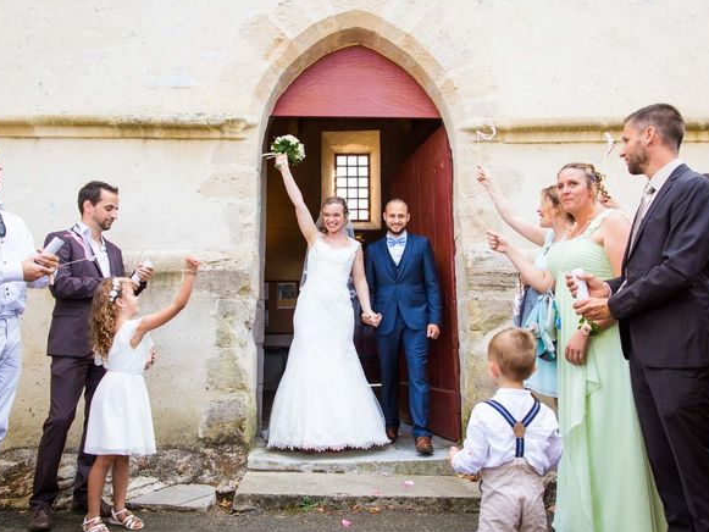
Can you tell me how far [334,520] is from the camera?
377cm

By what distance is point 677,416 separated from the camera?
2566 millimetres

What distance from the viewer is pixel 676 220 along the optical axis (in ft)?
8.67

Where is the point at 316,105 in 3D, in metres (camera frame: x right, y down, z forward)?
(-0.33, -1.41, 5.37)

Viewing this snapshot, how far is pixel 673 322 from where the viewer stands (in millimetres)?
2639

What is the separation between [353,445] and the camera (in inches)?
179

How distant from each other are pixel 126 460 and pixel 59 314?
3.47 feet

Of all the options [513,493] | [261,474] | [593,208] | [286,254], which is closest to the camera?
[513,493]

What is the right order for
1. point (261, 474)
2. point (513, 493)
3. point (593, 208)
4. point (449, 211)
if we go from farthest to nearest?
point (449, 211), point (261, 474), point (593, 208), point (513, 493)

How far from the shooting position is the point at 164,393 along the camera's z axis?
4.72m

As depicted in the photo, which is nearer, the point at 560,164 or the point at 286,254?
the point at 560,164

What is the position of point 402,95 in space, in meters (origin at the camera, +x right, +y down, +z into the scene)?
(0.42, -1.50, 5.41)

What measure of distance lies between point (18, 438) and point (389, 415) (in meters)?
2.88

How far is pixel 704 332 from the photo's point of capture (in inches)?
101

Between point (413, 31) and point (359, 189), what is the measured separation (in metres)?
4.91

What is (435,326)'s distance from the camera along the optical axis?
16.3 feet

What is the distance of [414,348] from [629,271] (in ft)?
7.85

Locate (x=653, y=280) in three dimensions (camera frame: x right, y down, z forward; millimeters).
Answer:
(1270, 59, 2606)

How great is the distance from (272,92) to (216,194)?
99 cm

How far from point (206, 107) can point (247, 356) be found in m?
2.03

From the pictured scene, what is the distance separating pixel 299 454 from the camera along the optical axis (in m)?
4.62

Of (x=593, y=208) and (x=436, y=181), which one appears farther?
(x=436, y=181)

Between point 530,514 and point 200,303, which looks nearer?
point 530,514
